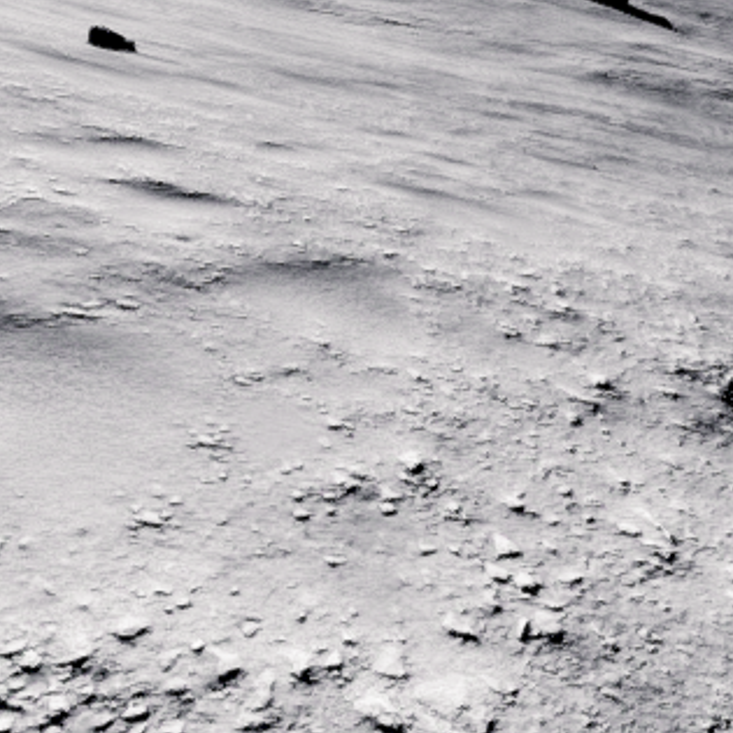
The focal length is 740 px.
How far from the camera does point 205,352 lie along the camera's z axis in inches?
107

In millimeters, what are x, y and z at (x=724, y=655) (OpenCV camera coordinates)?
(961, 754, 2031)

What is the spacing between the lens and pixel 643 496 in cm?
263

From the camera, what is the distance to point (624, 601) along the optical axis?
212 cm

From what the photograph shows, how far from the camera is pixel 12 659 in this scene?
1.49m

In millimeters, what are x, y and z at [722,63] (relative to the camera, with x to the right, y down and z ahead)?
(14257, -12087, 27371)

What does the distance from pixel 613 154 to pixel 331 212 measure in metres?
7.75

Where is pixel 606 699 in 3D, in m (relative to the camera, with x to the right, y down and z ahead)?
(0.56, 0.75, 1.78)

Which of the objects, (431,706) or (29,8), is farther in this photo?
(29,8)

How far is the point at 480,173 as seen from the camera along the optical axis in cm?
747

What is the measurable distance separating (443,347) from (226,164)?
8.66ft

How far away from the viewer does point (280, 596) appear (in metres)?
1.80

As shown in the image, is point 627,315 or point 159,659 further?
point 627,315

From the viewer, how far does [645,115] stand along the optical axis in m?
15.5

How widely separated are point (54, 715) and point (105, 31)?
30.7ft

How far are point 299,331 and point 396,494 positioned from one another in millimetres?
1020

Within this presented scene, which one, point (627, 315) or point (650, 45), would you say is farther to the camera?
point (650, 45)

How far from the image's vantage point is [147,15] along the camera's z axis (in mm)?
13283

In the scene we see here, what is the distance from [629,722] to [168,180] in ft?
12.3

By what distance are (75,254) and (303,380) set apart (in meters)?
1.19

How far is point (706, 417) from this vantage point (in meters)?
3.35

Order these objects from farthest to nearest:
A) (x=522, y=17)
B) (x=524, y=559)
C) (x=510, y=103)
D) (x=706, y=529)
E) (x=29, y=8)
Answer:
(x=522, y=17) > (x=510, y=103) > (x=29, y=8) > (x=706, y=529) > (x=524, y=559)

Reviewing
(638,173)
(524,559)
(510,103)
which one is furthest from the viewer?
(510,103)
